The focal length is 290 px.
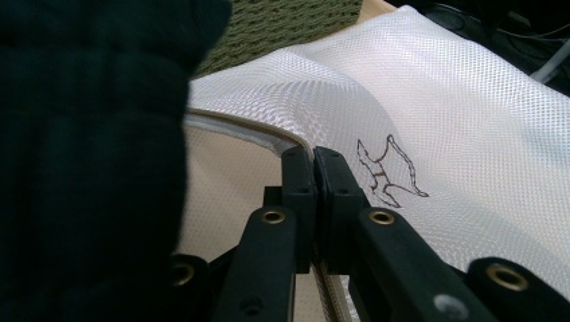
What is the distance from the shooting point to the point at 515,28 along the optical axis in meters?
1.52

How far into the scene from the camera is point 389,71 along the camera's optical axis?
324 mm

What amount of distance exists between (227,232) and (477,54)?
0.33m

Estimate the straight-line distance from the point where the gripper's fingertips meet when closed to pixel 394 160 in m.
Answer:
0.16

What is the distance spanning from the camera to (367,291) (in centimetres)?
6.9

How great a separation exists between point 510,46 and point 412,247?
1.88m

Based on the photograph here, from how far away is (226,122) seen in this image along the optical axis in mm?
137

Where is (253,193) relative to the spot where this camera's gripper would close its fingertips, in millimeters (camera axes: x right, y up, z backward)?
(-33, -18, -124)

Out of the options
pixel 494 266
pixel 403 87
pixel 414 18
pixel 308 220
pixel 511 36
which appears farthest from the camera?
pixel 511 36

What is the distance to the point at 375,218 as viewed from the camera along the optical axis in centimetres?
7.4

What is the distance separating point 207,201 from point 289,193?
0.16m

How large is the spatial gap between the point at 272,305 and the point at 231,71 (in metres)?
0.26

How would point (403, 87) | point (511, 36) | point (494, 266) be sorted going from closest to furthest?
point (494, 266) < point (403, 87) < point (511, 36)

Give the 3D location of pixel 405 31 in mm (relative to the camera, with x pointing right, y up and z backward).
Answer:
(149, 160, -355)

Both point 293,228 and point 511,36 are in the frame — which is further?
point 511,36

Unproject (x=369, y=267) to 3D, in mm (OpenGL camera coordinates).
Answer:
(20, -25, -68)

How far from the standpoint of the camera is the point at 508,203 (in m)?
0.24

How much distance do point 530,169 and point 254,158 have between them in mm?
248

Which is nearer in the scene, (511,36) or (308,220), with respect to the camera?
(308,220)

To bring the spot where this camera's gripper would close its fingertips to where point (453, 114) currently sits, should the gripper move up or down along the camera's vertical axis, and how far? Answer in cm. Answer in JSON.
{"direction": "up", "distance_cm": 5.6}

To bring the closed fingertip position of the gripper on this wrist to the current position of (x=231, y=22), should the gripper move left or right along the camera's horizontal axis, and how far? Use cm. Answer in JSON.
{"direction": "left", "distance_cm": 5.8}

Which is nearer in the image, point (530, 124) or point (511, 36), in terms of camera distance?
point (530, 124)

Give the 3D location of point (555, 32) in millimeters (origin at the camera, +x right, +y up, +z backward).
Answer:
(1294, 614, -1383)

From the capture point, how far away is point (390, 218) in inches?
2.87

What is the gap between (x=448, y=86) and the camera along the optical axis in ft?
1.02

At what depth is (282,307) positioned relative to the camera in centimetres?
4.8

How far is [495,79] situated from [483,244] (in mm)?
192
